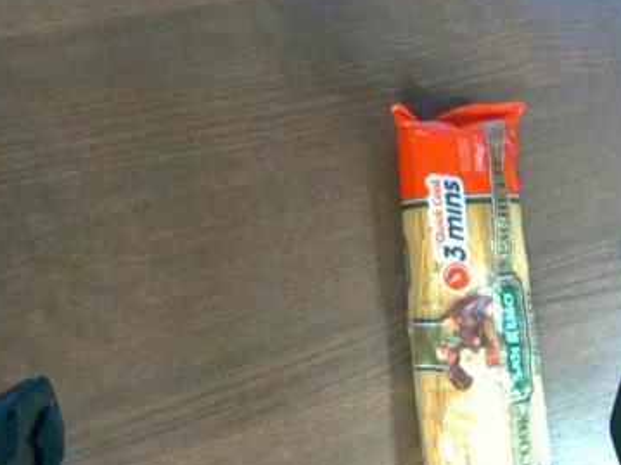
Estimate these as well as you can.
Input: The long package is to the right of the end effector, true?
Output: yep
Input: How much more forward travel do the fingers need to be level with the long package, in centimetres? Number only.
Output: 21.6
